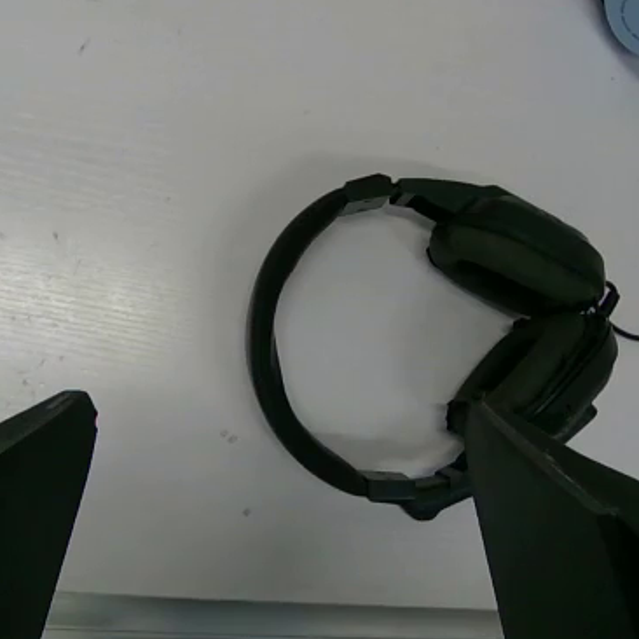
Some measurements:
<question>Is 10 cm more than the distance from the fingertips to the headphones @ <510, 254>? Answer in JSON.</question>
<answer>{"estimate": false}</answer>
